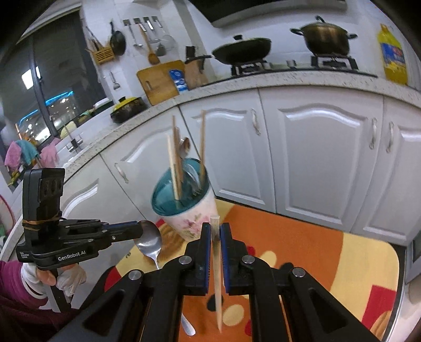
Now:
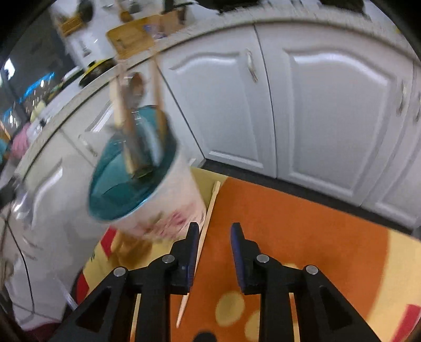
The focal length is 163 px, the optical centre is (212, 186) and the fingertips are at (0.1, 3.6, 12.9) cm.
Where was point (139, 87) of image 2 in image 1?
[188, 147]
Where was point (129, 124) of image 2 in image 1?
[178, 166]
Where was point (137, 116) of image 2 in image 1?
[185, 163]
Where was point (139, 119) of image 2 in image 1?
[186, 165]
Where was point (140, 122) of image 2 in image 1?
[186, 167]
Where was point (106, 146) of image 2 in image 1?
[163, 177]
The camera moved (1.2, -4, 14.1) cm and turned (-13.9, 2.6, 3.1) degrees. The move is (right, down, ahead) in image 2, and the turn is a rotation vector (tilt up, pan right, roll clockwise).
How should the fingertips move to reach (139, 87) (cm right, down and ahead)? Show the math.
Match in image 1: (188, 147)
Lens distortion: too large to triangulate
Depth ~ 14.0 cm
Right of the camera ~ -7.9 cm
Down from the camera ~ -10.9 cm
From the fingertips = (right, down, depth) - fingertips = (-7.9, -10.9, 14.0) - (0.1, 3.6, 12.9) = (-8.0, -14.5, 1.1) cm
Between the fingers? no
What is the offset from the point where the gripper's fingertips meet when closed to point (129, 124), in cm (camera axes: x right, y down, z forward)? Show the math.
Match in image 1: (178, 166)
Lens distortion: too large to triangulate
Depth ~ 16.0 cm
Right of the camera ~ -9.6 cm
Down from the camera ~ -7.2 cm
From the fingertips = (right, down, depth) - fingertips = (-9.6, -7.2, 16.0) - (0.1, 3.6, 12.9) = (-9.7, -10.8, 3.1) cm
Between the fingers? no
